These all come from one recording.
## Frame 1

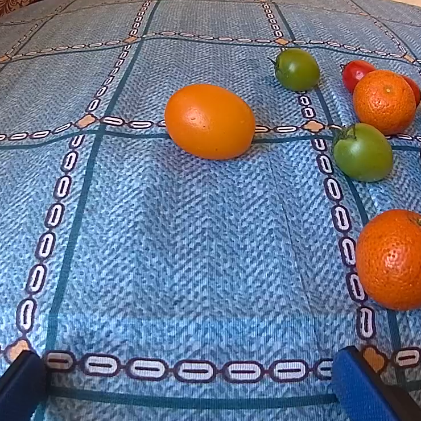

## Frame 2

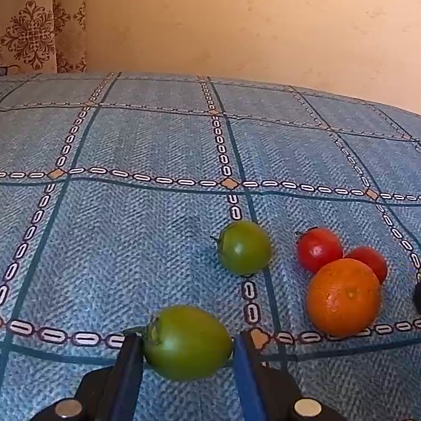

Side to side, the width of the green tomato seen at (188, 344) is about 3.0 cm.
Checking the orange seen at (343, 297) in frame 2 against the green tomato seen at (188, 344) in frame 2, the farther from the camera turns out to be the orange.
